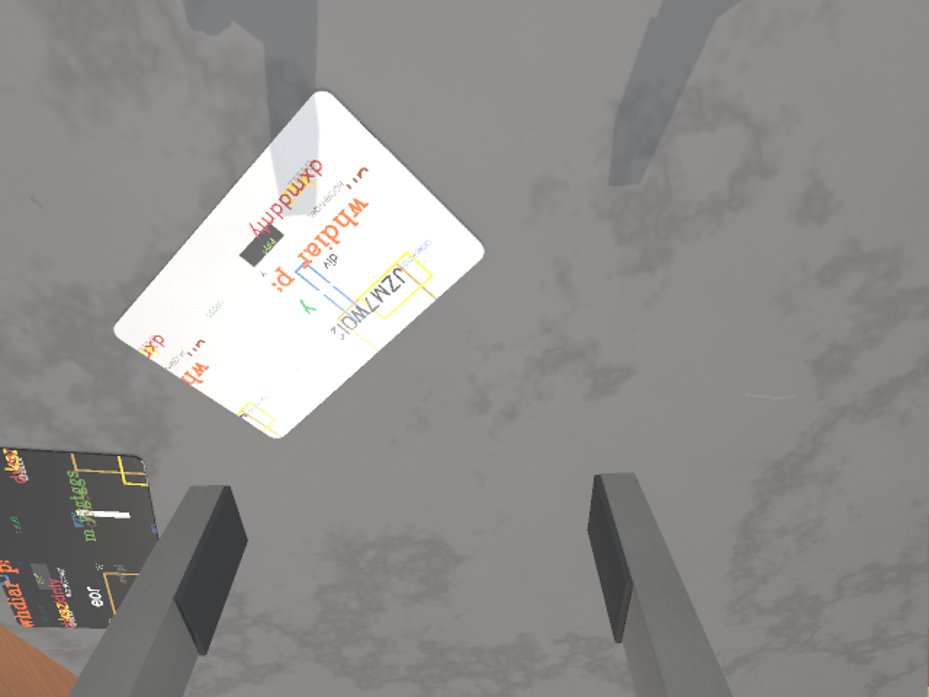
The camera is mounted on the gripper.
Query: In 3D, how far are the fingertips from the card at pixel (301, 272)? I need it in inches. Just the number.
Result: 2.7
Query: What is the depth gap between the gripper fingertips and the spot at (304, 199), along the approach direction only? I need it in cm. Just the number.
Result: 5.9
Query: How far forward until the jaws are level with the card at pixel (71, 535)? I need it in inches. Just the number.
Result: 2.1
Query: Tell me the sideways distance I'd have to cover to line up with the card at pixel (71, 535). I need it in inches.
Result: 4.6 left
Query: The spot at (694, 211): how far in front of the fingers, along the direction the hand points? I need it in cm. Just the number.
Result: 6.4
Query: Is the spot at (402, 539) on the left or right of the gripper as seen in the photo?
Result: left
